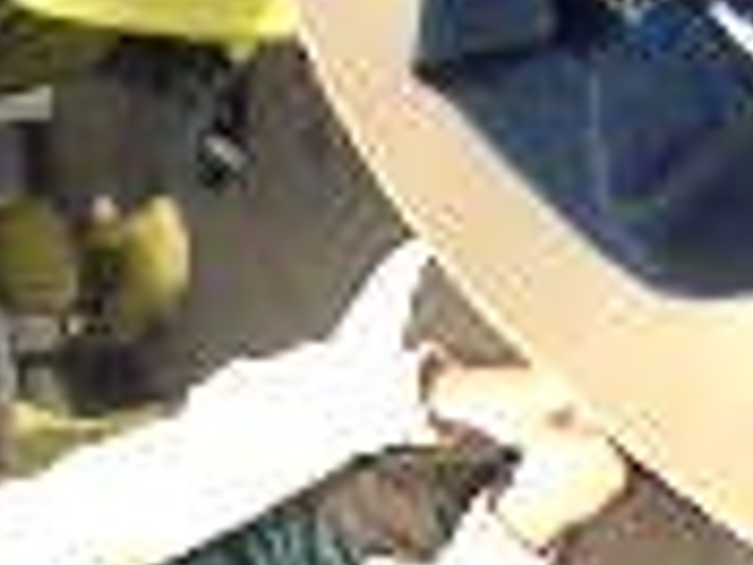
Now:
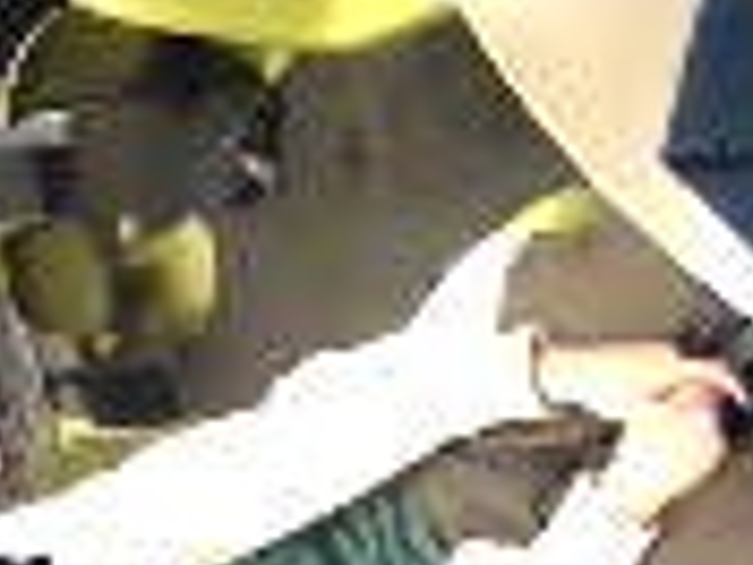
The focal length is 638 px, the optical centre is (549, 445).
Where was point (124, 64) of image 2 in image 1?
[91, 43]
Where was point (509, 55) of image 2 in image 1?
[338, 84]
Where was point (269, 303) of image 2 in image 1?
[235, 288]
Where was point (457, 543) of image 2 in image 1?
[364, 559]
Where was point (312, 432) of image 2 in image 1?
[235, 438]
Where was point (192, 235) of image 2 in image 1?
[166, 215]
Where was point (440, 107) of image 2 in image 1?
hidden
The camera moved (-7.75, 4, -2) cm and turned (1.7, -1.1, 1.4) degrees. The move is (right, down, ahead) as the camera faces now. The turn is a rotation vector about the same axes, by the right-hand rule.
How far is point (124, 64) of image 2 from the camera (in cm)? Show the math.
Same point in image 1: (91, 43)
Lens distortion: too large to triangulate
Estimated depth ≈ 137.3 cm
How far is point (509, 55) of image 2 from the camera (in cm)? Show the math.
Same point in image 1: (338, 84)
Lens distortion: too large to triangulate
Estimated depth ≈ 29.6 cm
